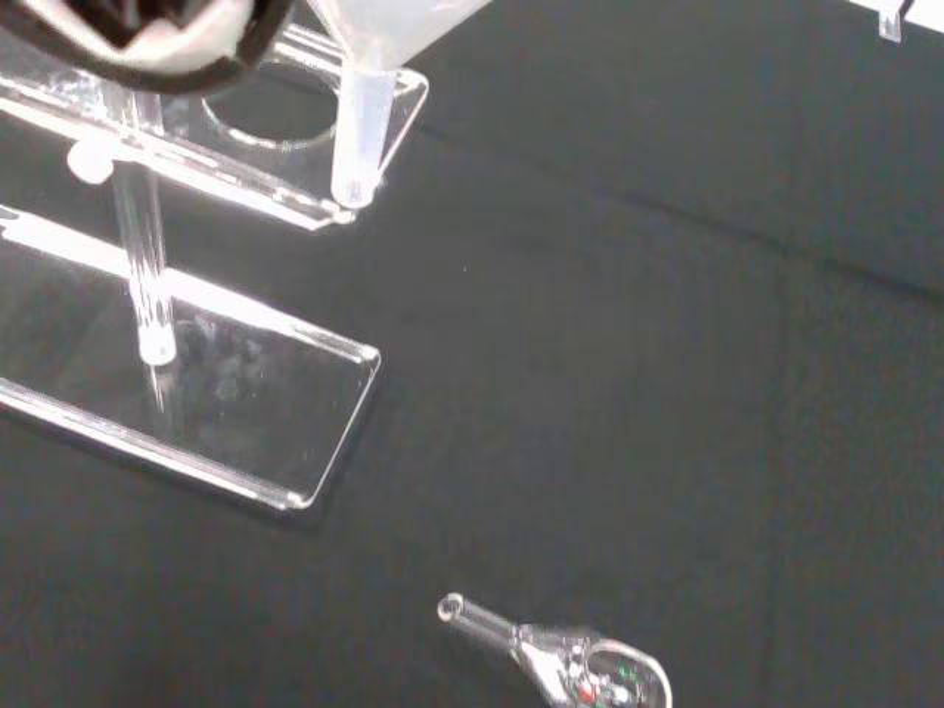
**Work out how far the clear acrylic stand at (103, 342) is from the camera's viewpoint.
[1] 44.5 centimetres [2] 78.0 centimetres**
1

